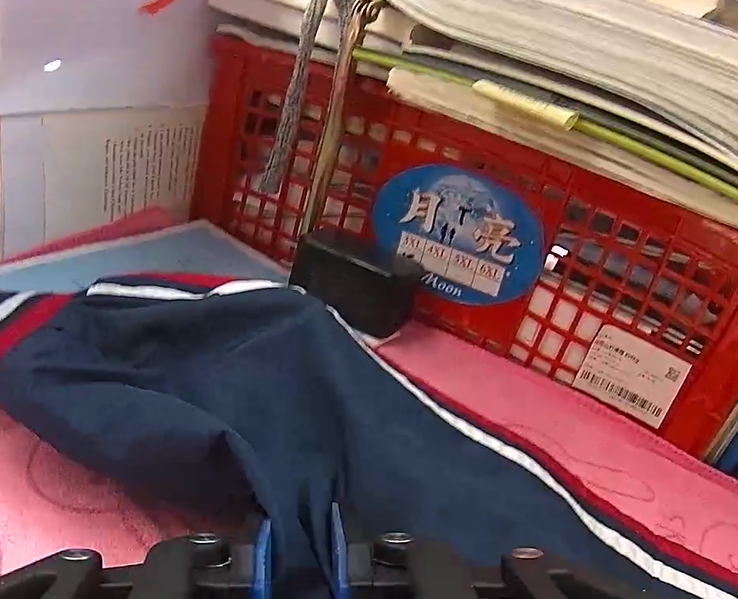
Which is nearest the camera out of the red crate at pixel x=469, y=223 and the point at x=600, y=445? The point at x=600, y=445.
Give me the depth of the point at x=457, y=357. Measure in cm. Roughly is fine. 33 cm.
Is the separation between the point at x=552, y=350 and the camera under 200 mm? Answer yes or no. No.
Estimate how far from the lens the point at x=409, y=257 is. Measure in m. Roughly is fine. 0.35 m.
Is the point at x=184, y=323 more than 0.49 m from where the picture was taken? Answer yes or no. No.
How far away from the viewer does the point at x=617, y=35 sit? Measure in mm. 228 mm.
